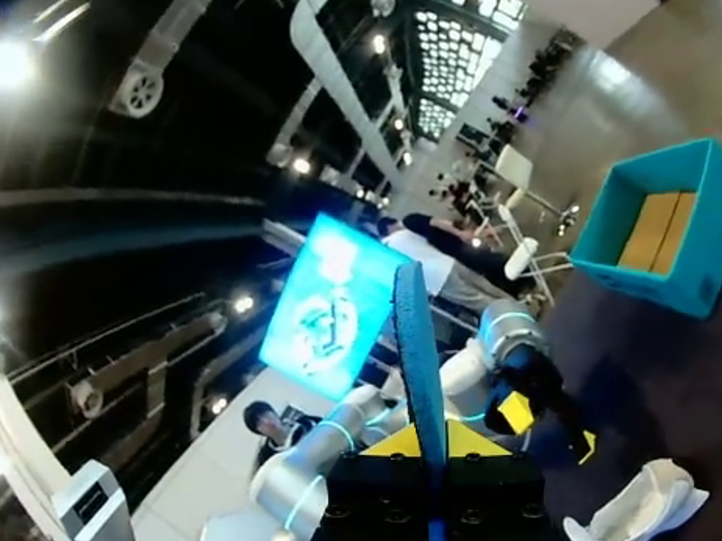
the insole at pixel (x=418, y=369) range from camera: 3.4in
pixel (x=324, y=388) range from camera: 80.3in
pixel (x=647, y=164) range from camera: 19.6in
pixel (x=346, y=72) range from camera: 226.8in
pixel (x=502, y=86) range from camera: 235.4in
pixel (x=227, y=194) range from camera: 203.1in
